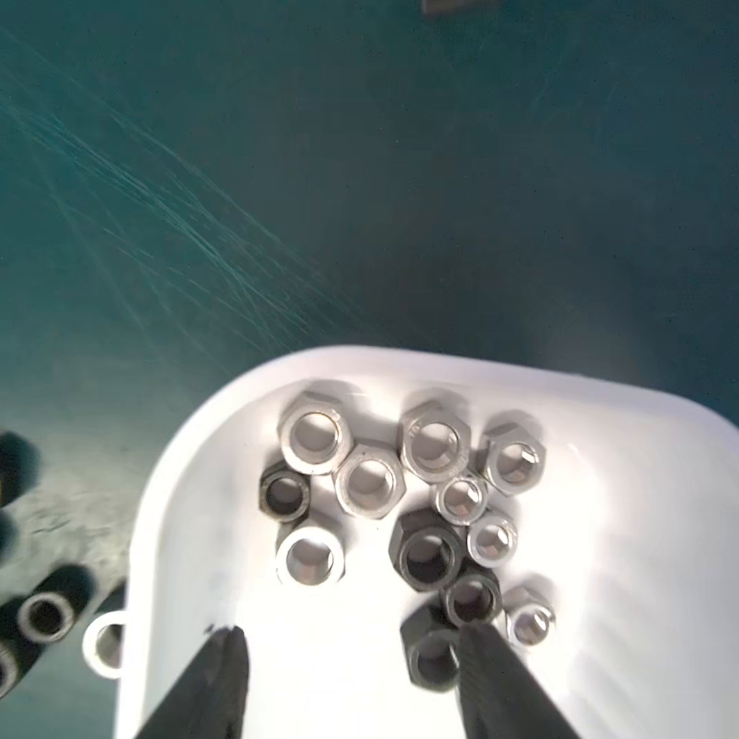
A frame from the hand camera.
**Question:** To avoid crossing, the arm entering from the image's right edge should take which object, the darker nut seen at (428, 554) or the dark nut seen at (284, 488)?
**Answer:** the darker nut

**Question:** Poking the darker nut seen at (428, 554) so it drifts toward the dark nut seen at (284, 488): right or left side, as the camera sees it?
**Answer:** right

